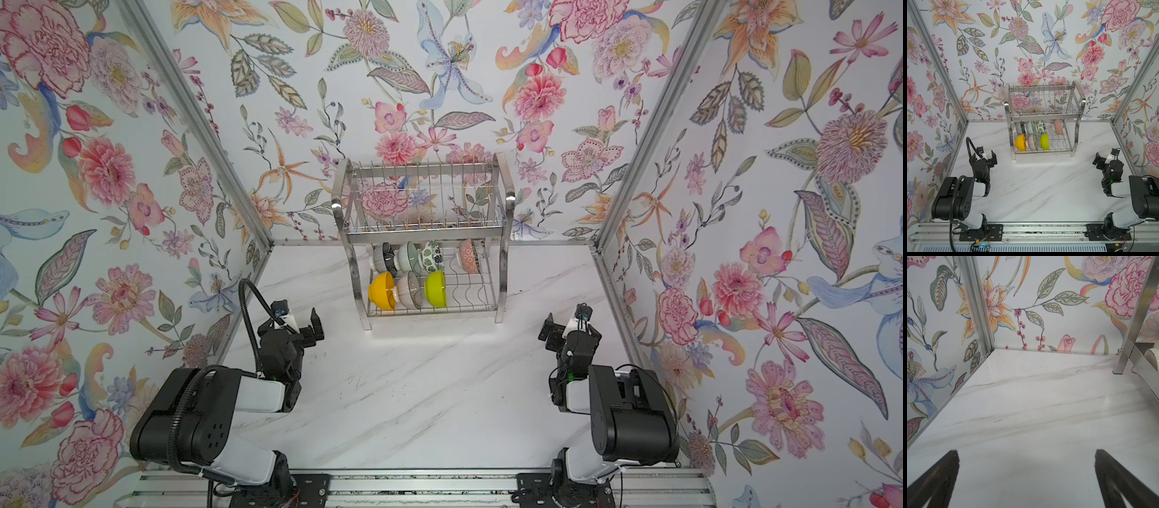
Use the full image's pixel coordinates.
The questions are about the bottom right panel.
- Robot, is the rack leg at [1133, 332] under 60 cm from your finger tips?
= Yep.
